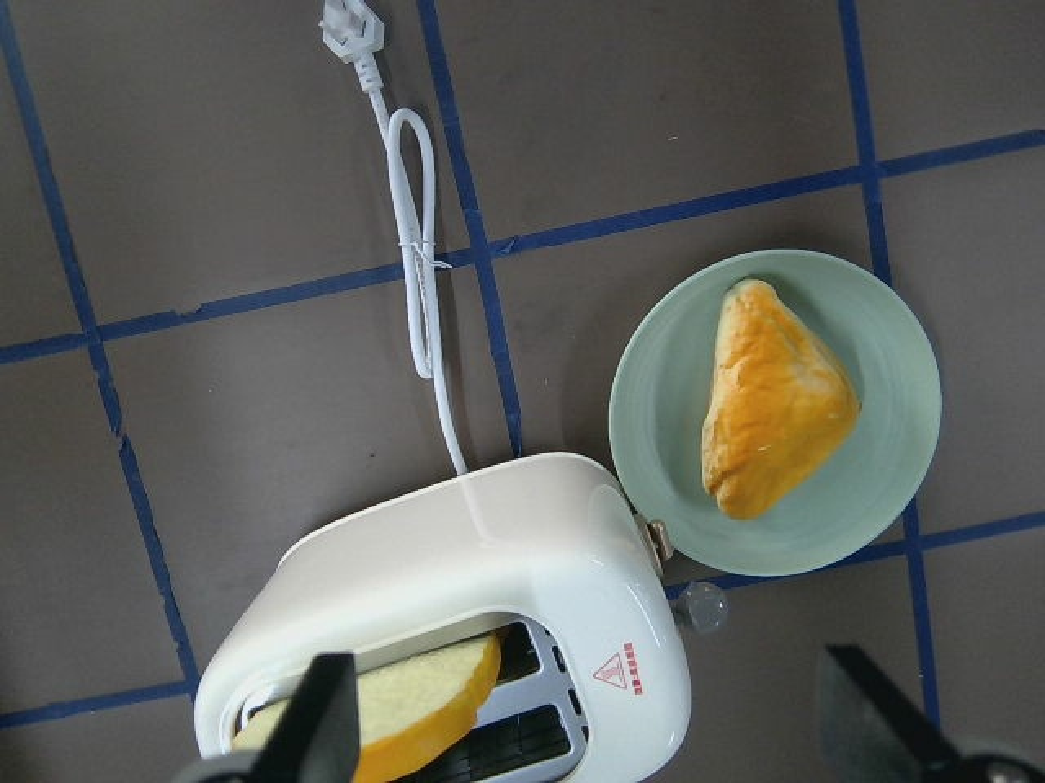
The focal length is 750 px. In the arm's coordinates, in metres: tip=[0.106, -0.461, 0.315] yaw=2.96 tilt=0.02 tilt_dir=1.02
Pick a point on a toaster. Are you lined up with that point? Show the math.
Toaster: at (531, 547)
Going straight down, the gripper lands at: (549, 430)
Error right in the image ≈ -0.012 m
Error up in the image ≈ -0.030 m
Image right, in the arm's axes = (cos(yaw), sin(yaw)) = (cos(2.96), sin(2.96)) = (-0.984, 0.181)
Image up, in the arm's axes = (-sin(yaw), cos(yaw)) = (-0.181, -0.984)
Move = error right * image right + error up * image up = -0.012 * (-0.984, 0.181) + (-0.030) * (-0.181, -0.984) = (0.017, 0.027) m
Goal = tip + move = (0.106, -0.461) + (0.017, 0.027) = (0.123, -0.434) m
Length of the move = sqrt(0.017^2 + 0.027^2) = 0.032 m
Lined up (within 0.02 m)? 0.032 >= 0.02, so no
